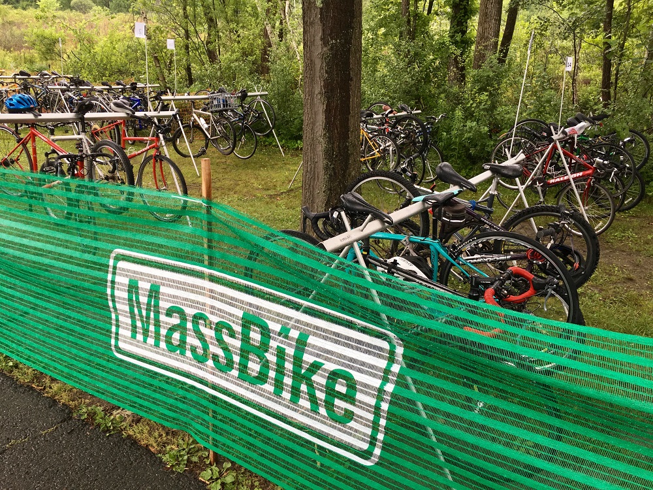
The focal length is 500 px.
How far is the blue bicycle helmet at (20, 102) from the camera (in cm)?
522.3
